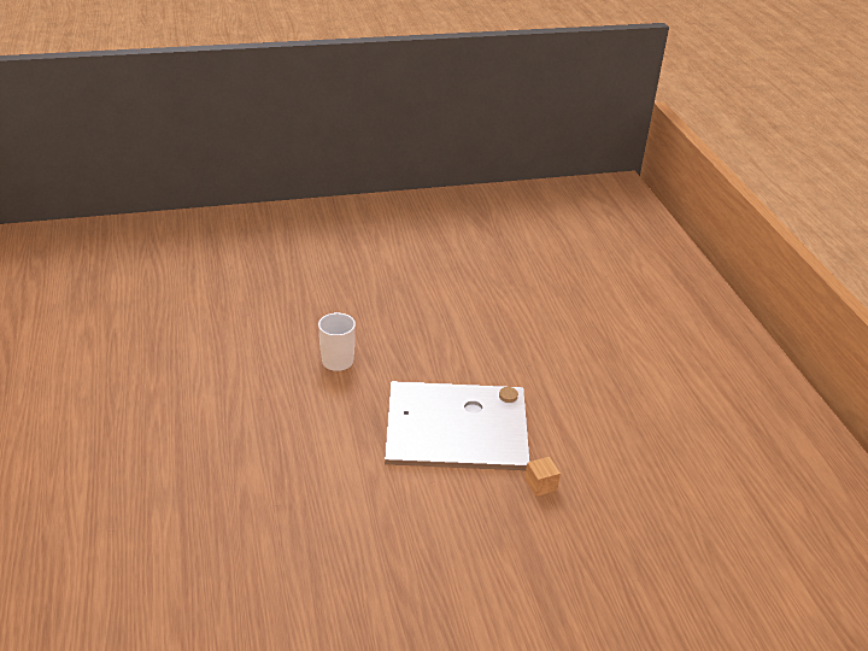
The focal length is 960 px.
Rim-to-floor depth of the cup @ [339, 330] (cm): 5.7
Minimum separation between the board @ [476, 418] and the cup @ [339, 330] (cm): 6.6
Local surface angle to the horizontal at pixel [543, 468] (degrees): 0
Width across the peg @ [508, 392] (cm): 2.4
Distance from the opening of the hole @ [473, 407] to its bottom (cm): 0.6
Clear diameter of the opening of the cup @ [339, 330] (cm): 4.4
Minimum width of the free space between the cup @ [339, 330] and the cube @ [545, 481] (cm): 29.0
